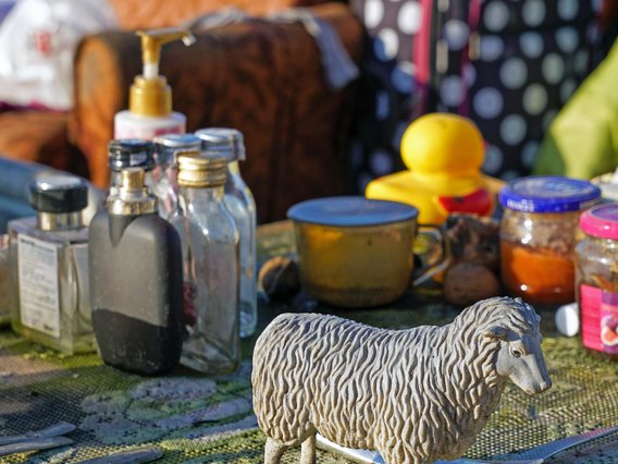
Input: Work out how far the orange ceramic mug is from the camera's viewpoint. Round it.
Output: 122 cm.
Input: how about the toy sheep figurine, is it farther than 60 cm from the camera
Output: Yes.
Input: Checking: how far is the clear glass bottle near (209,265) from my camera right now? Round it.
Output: 112 cm.
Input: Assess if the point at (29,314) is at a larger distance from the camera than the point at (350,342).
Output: Yes.
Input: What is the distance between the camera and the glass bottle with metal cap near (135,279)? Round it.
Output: 109 cm.
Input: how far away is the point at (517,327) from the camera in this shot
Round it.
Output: 90 cm.
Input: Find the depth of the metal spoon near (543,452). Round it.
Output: 102 cm.
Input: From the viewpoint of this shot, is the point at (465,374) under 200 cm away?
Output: Yes.
